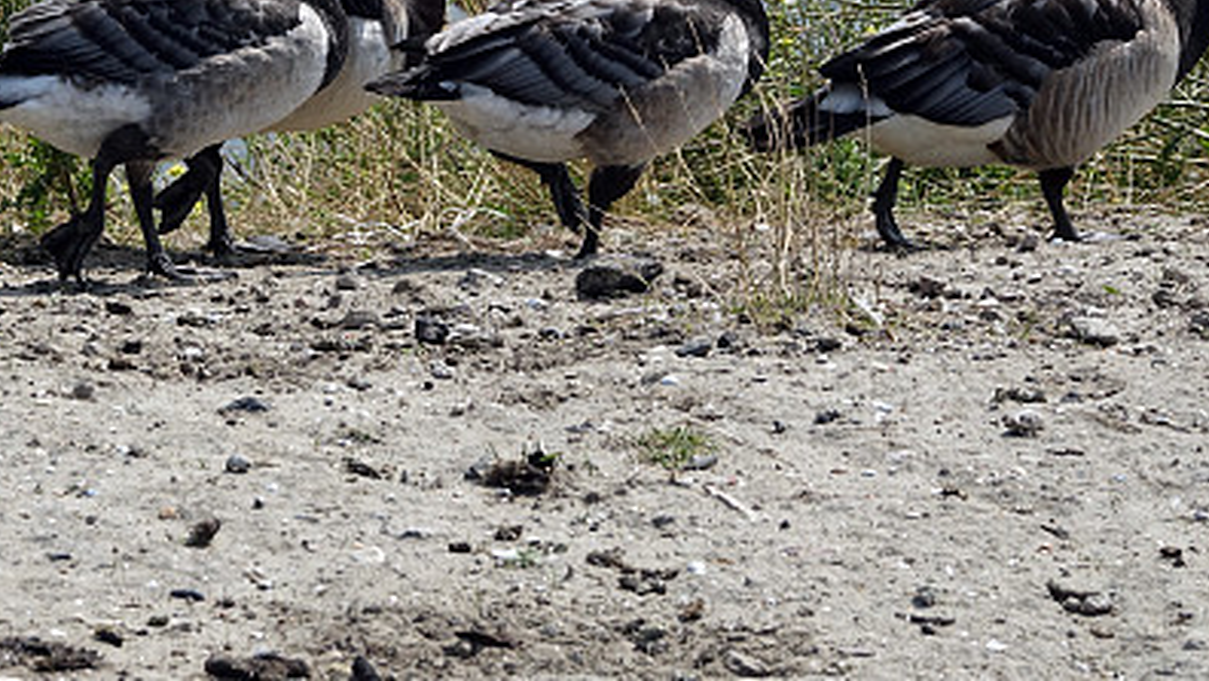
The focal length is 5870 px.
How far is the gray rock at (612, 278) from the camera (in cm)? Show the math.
Edges: (574, 280), (656, 279)
Actual span: about 21.5 cm
Span in the image = sqrt((656 - 574)^2 + (280 - 279)^2) = 82 px
Depth = focal length * actual span / span in the image = 5870 * 21.5 / 82 = 1539.1 cm
